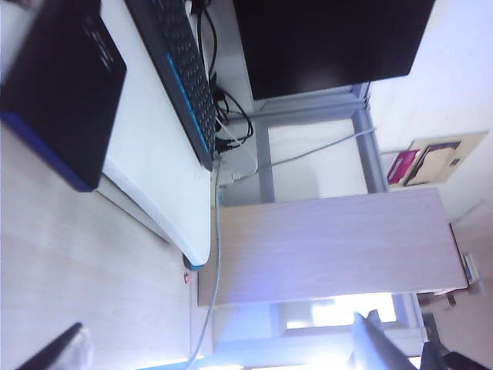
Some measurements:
how far from the keyboard at 159,19 are the gripper tips right now
In millimetres, please. Number only. 351
